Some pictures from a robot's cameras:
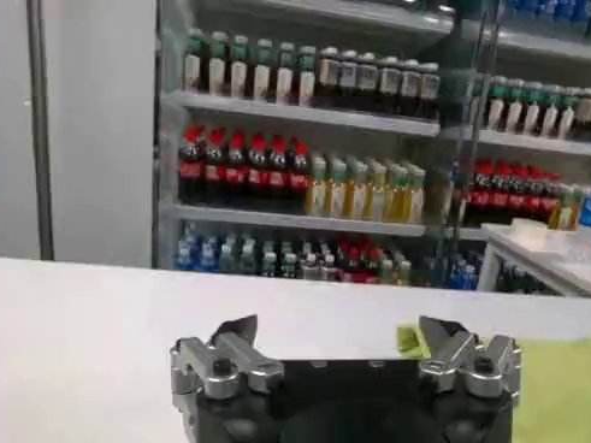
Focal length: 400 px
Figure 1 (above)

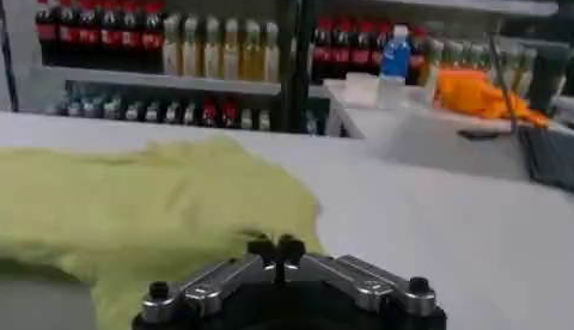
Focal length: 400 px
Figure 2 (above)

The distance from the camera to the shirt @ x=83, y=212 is 0.45 m.
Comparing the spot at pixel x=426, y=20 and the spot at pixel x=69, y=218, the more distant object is the spot at pixel x=426, y=20.
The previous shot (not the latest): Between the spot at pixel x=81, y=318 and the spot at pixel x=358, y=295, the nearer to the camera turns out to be the spot at pixel x=81, y=318.
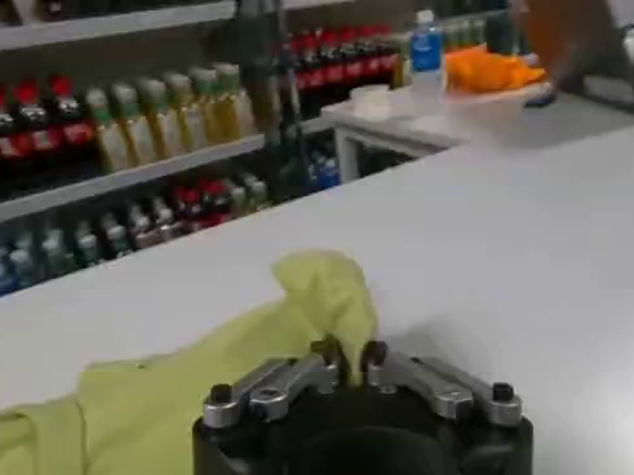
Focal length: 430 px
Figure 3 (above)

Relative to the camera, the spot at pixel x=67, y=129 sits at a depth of 1.06 m.
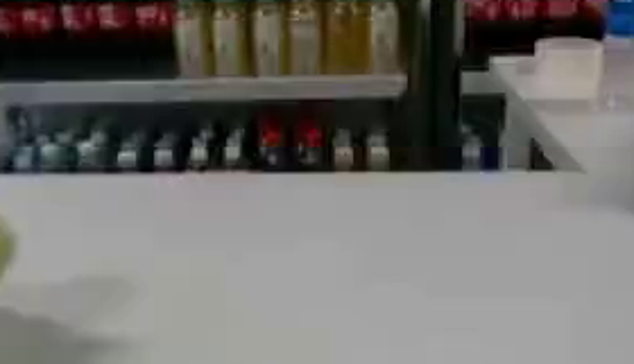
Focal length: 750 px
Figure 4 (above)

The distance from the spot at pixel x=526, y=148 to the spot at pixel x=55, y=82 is 0.87 m.
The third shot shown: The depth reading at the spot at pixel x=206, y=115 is 1.21 m.
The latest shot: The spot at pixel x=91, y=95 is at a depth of 1.43 m.
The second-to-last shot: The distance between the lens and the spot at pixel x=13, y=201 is 1.01 m.
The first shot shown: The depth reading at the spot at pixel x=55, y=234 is 1.92 m.
